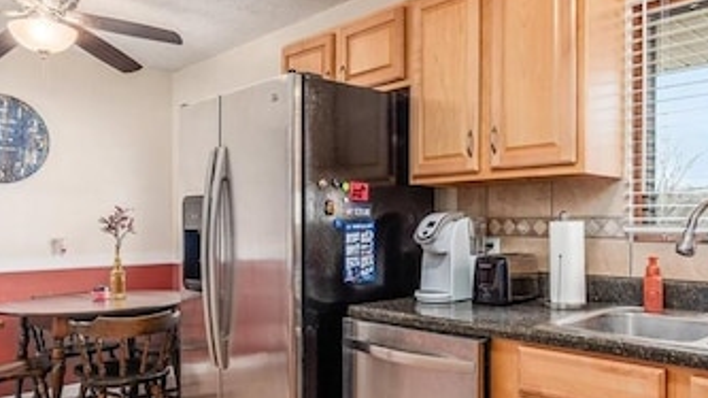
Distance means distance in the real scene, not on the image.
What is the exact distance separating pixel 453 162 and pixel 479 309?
1.99ft

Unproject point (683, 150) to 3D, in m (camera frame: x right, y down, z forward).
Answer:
(1.17, -0.17, 2.09)

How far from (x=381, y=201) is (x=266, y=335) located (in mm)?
699

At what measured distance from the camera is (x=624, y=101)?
2.18m

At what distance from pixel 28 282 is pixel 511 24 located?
3526 mm

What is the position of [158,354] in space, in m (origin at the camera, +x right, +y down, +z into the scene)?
(-1.02, 0.83, 3.19)

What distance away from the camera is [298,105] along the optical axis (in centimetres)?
219

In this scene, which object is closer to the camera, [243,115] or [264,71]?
[243,115]

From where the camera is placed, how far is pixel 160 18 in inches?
145

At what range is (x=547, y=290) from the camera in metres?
2.32

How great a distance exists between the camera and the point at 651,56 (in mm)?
2179

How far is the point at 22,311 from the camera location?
10.6 feet

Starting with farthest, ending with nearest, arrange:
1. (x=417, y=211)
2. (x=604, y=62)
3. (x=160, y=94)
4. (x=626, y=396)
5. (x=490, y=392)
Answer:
(x=160, y=94) > (x=417, y=211) > (x=604, y=62) > (x=490, y=392) > (x=626, y=396)

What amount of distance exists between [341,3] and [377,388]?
222cm

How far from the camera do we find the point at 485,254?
226 cm

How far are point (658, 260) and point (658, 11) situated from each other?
0.89 meters

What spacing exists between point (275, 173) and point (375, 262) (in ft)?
1.74

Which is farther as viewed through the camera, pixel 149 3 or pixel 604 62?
pixel 149 3

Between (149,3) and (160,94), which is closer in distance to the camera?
(149,3)

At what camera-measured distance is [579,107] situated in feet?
6.56

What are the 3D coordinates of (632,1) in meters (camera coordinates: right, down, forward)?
(1.02, -0.71, 2.19)

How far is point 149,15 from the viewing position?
3644 mm

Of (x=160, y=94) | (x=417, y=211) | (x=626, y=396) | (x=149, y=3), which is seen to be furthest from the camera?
(x=160, y=94)
